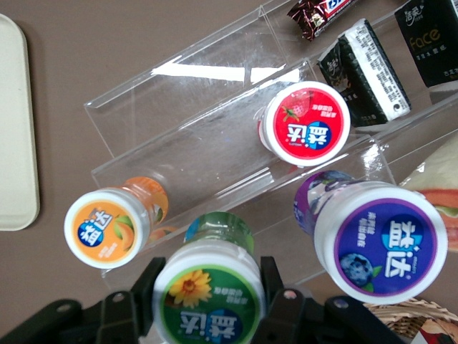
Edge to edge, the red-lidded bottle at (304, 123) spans 55 mm.
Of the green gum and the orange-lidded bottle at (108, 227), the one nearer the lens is the green gum.
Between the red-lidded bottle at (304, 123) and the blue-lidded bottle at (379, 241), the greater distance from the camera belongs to the red-lidded bottle.
